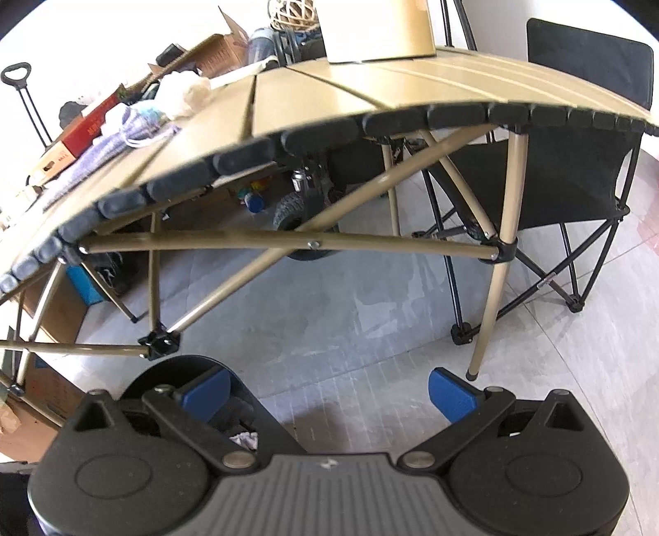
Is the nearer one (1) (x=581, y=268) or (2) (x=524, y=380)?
(2) (x=524, y=380)

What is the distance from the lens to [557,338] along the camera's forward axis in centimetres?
51.9

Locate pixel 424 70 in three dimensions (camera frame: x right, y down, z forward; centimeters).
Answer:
(7.2, -17.8, 18.4)

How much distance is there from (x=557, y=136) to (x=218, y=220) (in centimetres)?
111.7

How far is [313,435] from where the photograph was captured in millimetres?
515

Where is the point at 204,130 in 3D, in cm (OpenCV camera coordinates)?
(-7.5, -9.8, 15.0)

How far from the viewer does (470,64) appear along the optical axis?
21.0 cm

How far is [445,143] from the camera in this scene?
21.3 centimetres

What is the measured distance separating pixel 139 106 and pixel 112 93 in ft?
2.060

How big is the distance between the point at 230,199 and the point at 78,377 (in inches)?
36.25

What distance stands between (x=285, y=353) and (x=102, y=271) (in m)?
0.605

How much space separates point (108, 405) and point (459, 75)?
0.263 metres

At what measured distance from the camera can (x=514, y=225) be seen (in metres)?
0.272

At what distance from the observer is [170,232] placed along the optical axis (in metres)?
0.211

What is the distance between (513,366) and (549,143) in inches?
18.29

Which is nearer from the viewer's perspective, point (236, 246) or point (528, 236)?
point (236, 246)

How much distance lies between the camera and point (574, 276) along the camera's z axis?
54.7cm

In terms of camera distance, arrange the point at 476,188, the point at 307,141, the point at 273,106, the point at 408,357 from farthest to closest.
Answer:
the point at 408,357
the point at 476,188
the point at 273,106
the point at 307,141

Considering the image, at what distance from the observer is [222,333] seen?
71.7 centimetres

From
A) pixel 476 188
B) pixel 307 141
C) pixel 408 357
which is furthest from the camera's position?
pixel 408 357

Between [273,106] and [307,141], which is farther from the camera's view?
[273,106]

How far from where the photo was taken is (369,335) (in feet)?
2.082

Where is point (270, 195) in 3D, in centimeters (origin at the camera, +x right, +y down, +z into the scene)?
(-23.7, -39.0, 112.2)
